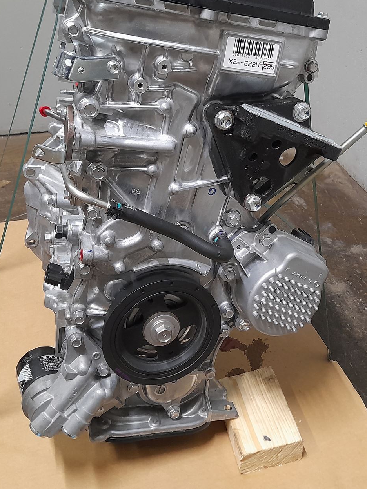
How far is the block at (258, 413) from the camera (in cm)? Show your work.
Edge pixels: (248, 372), (273, 466)
Real span ≈ 14.6 cm
Apparent span = √((273 - 248)² + (466 - 372)²) = 97 px
Focal length ≈ 580 px
Depth = focal length · real span / apparent span = 580 · 14.6 / 97 = 87.3 cm
